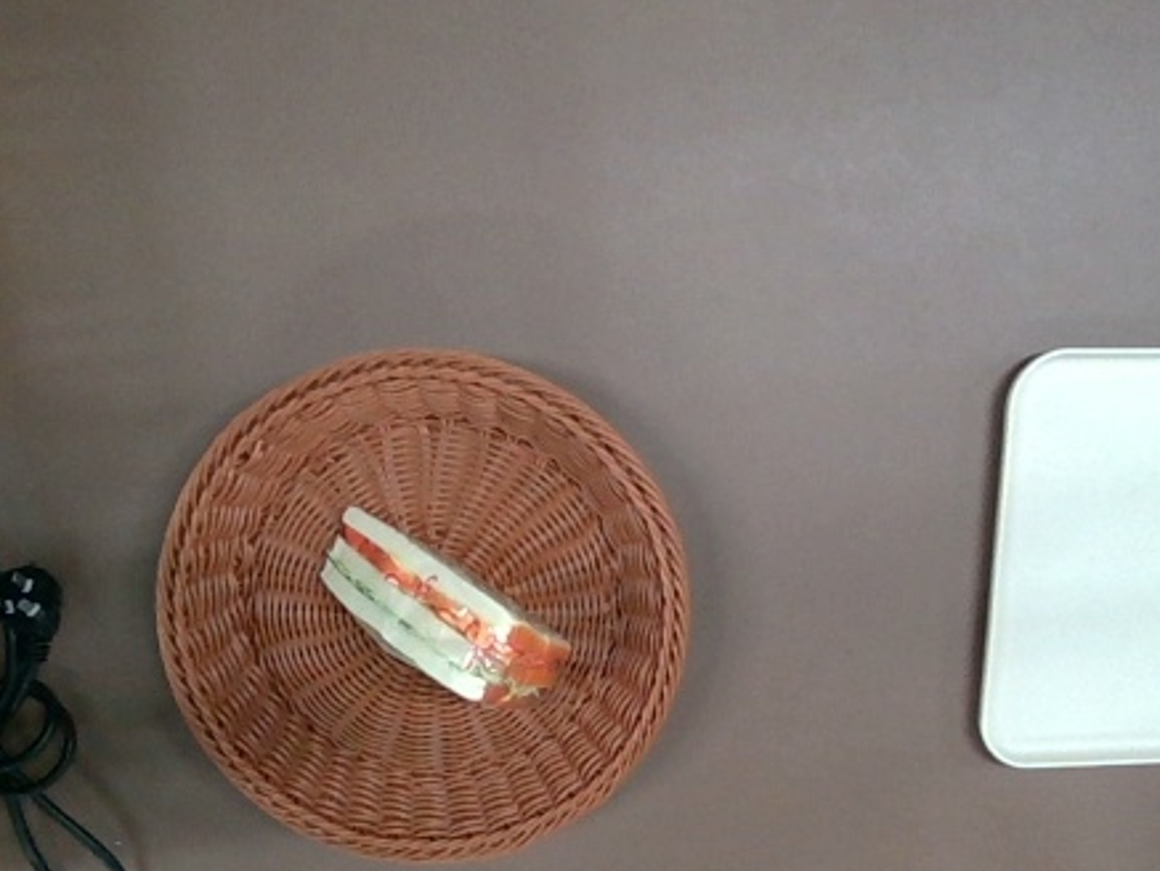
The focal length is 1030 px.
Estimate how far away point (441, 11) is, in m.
0.554
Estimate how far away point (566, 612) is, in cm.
62.1
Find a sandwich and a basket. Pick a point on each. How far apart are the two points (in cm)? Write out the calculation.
Sandwich: at (441, 614), depth ≈ 57.4 cm
Basket: at (258, 689), depth ≈ 60.5 cm
Difference across the image ≈ 12.2 cm
Depth difference = 60.5 - 57.4 = 3.1 cm
Straight-line distance = √(difference across the image² + depth difference²) = √(12.2² + 3.1²) = 12.6 cm
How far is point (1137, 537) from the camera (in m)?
0.644
